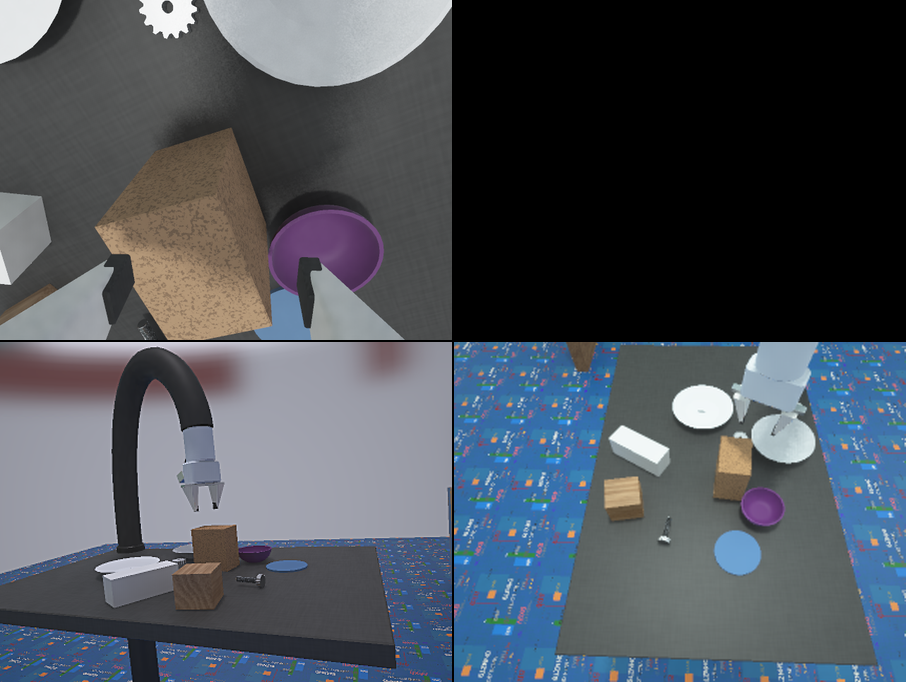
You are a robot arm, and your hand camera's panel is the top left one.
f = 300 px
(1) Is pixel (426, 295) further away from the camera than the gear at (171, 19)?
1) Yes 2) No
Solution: 1)
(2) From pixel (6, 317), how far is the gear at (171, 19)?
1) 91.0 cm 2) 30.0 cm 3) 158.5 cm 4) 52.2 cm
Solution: 2)
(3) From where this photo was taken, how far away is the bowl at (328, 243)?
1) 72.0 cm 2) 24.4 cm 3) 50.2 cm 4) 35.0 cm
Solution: 2)
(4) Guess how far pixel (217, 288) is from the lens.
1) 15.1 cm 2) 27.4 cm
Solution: 1)
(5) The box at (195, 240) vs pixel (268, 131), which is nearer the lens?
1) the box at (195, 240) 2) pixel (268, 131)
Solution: 1)
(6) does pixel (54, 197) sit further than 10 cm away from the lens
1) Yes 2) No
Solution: 1)
